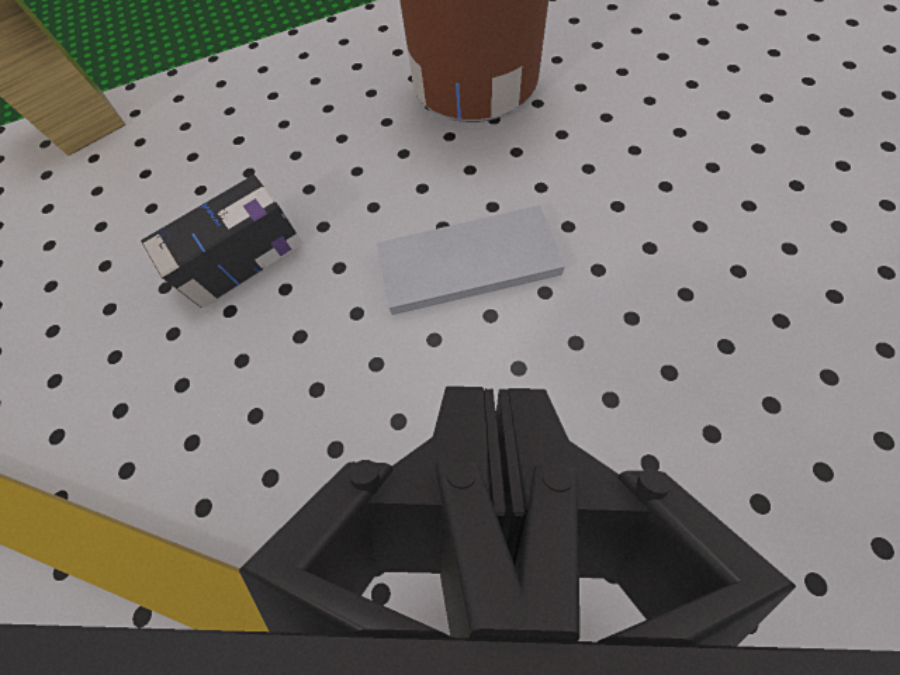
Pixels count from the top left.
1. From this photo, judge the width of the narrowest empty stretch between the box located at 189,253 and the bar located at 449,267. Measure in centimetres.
3.5
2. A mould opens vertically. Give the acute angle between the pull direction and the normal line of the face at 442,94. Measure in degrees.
90
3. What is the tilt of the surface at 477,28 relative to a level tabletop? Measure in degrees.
90
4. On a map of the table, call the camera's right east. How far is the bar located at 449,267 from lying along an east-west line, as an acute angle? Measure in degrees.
13
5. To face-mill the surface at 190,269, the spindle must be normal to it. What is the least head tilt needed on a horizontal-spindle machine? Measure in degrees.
1
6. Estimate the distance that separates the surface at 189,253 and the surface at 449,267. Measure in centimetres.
10.0
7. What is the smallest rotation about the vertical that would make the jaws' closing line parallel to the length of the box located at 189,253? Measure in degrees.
39
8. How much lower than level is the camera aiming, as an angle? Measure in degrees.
66
